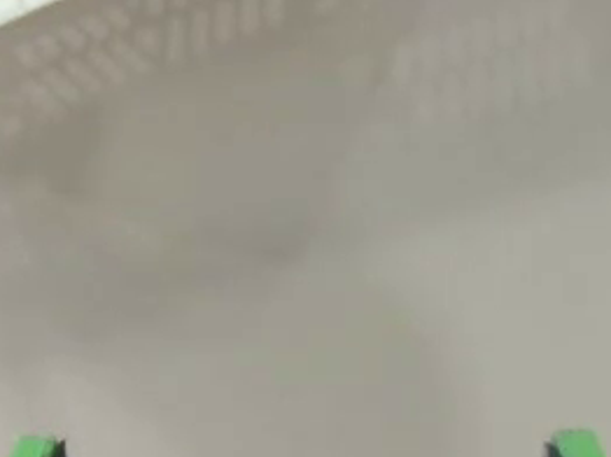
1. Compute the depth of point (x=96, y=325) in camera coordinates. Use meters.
0.391
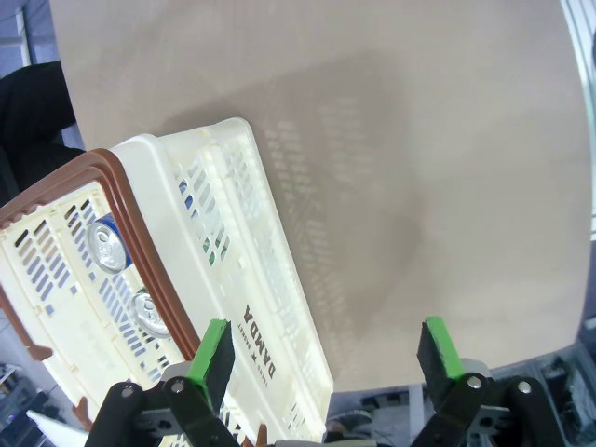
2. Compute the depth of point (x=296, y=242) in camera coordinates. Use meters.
0.373
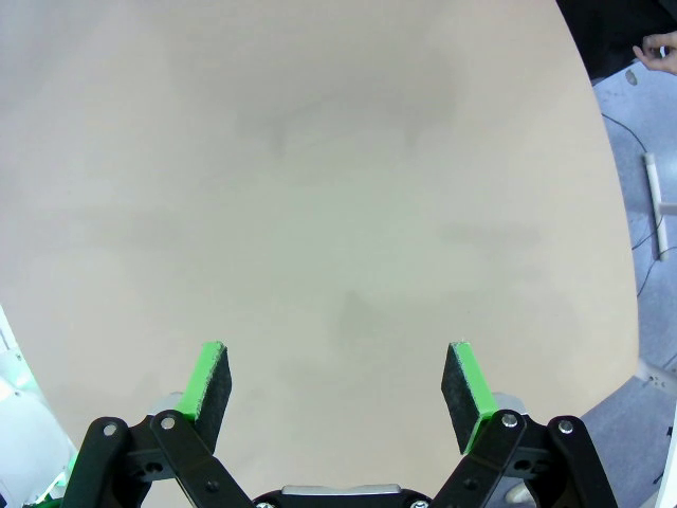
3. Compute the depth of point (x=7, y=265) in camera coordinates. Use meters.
0.248
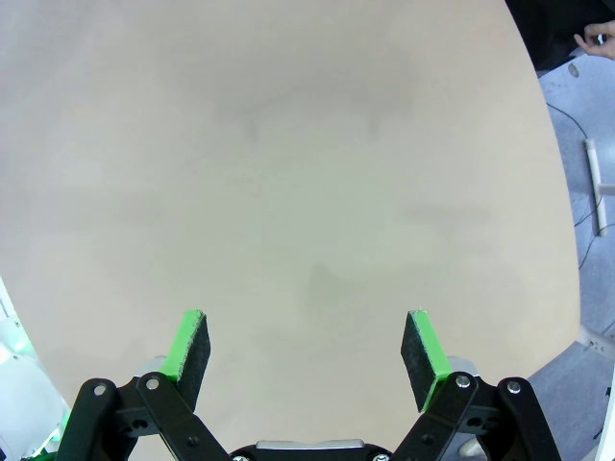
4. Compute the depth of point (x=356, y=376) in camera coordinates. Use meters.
0.312
